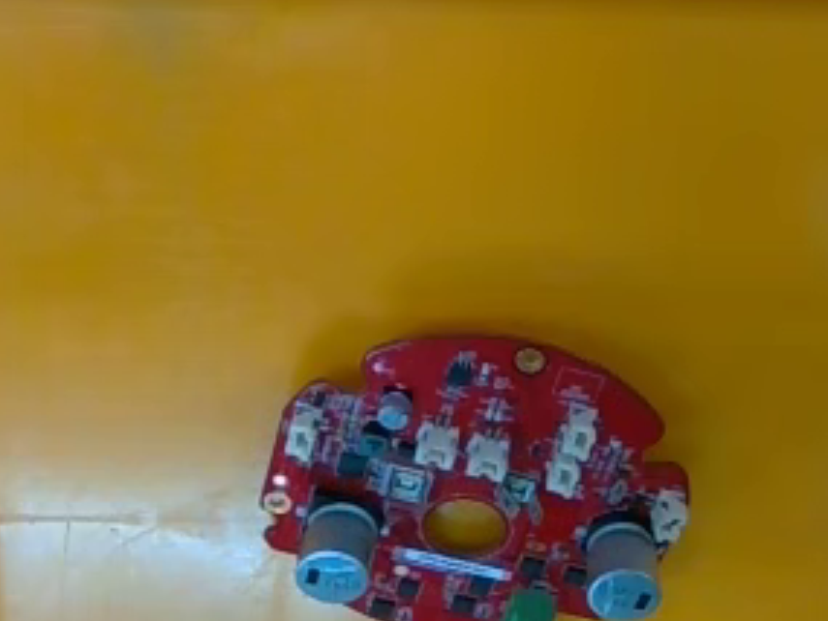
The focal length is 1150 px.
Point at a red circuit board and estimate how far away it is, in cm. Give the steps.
Position in the image: (553, 445)
Opposite edges: (278, 437), (676, 537)
Size in pixels = √((676 - 278)² + (537 - 437)²) = 410 px
Actual size ≈ 8.9 cm
Depth = focal length × actual size / size in pixels = 1150 × 8.9 / 410 = 25.0 cm
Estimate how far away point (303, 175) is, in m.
0.235
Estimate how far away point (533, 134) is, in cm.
23.4
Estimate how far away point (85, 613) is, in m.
0.271
